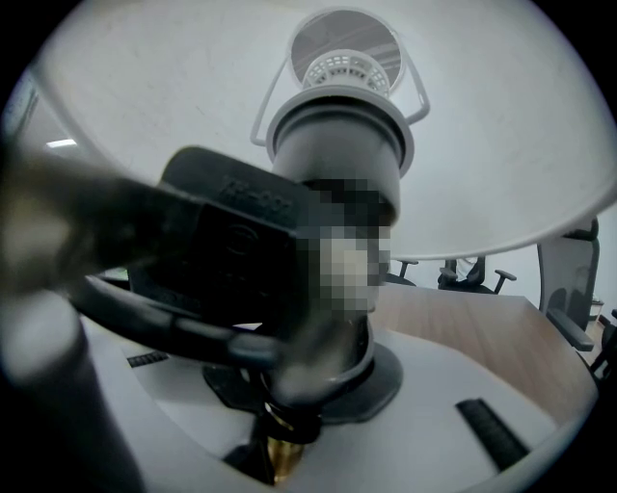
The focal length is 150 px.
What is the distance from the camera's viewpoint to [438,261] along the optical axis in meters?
1.14

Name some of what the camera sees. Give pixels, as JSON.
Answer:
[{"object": "brass stem", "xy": [281, 454]}, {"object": "grey bulb socket", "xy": [337, 126]}]
